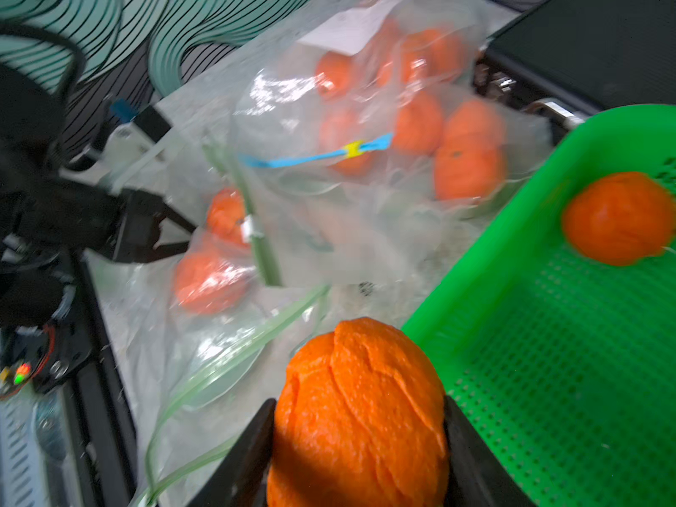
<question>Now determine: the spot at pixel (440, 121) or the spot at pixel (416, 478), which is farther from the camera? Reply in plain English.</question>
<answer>The spot at pixel (440, 121), by depth.</answer>
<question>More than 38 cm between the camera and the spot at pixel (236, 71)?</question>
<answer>yes</answer>
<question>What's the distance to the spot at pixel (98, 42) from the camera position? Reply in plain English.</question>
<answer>About 49.3 cm.</answer>
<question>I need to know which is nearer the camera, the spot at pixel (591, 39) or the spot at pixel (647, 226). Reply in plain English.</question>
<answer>Looks like the spot at pixel (647, 226).</answer>
